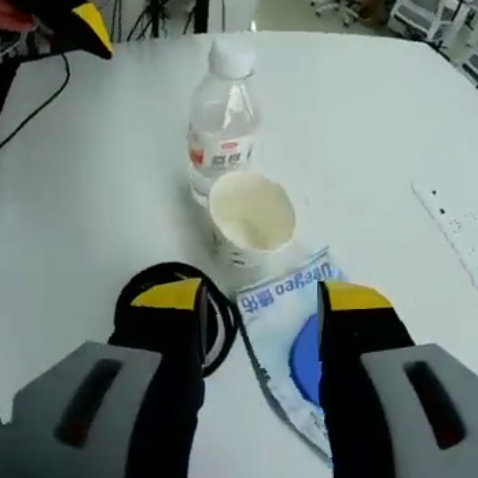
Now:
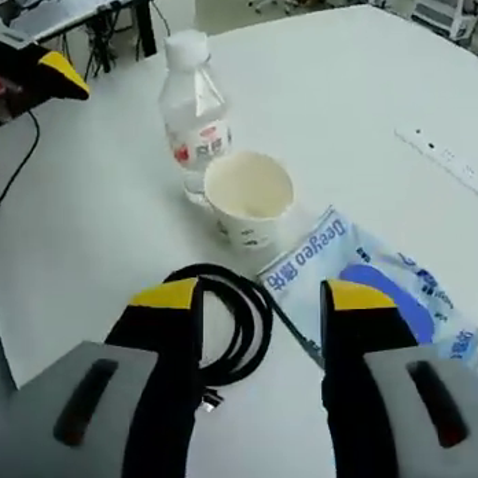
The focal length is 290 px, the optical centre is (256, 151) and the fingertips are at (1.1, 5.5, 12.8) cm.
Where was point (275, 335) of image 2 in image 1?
[232, 355]
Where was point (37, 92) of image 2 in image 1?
[71, 39]
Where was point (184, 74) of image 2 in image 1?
[222, 80]
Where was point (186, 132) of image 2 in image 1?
[207, 138]
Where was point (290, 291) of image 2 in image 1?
[260, 317]
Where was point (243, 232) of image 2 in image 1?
[234, 253]
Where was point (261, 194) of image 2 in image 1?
[262, 221]
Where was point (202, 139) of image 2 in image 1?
[221, 150]
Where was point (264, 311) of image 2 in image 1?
[230, 329]
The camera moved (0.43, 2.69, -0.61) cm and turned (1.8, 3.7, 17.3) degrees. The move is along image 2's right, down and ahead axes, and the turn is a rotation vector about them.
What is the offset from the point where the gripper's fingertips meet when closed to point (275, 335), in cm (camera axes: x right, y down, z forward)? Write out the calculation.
In image 1: (232, 355)
Lens distortion: too large to triangulate
Estimated depth ≈ 20.9 cm
Right of the camera ≈ 1.6 cm
Down from the camera ≈ 15.6 cm
From the fingertips = (right, down, depth) - fingertips = (1.6, 15.6, 20.9) - (1.1, 5.5, 12.8) = (0.5, 10.1, 8.1) cm
Would the fingertips close on that exact spot? no
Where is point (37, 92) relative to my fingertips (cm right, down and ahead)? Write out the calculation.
In image 1: (71, 39)
Lens distortion: too large to triangulate
Estimated depth ≈ 16.5 cm
Right of the camera ≈ -16.1 cm
Down from the camera ≈ -4.3 cm
From the fingertips = (right, down, depth) - fingertips = (-16.1, -4.3, 16.5) - (1.1, 5.5, 12.8) = (-17.2, -9.8, 3.7) cm
Would the fingertips close on that exact spot? no
